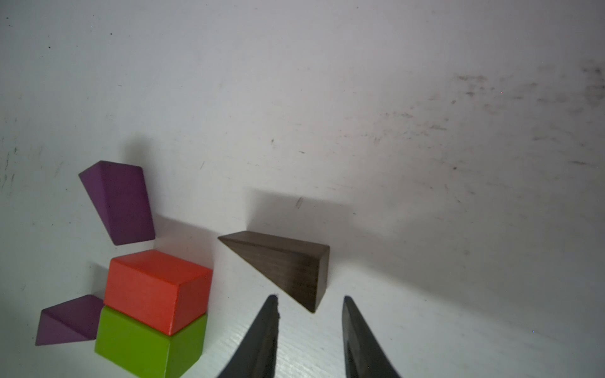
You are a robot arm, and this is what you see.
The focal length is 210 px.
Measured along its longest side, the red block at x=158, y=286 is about 6.6 cm.
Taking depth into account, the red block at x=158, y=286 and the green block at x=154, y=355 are 3.7 cm apart.
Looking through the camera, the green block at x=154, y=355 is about 12.6 cm away.
